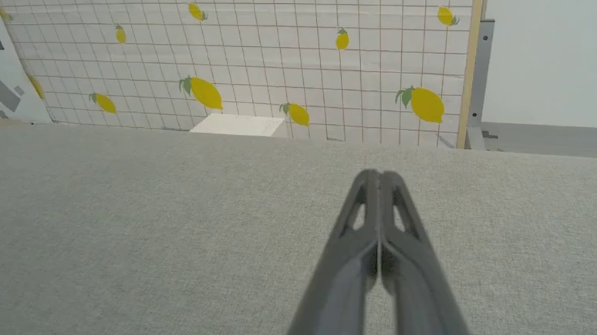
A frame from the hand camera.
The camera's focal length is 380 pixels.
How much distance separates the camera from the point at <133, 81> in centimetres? 113.1 centimetres.
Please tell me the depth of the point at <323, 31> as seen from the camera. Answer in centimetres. 86.5 centimetres.
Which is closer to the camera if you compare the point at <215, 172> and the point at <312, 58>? It's the point at <215, 172>.
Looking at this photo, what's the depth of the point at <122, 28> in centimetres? Roughly 104.4 centimetres from the viewpoint.
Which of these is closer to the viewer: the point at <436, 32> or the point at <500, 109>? The point at <436, 32> is nearer the lens.
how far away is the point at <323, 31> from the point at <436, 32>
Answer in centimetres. About 25.6 centimetres, straight-line.
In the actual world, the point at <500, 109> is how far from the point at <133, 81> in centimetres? Roughly 102.3 centimetres.
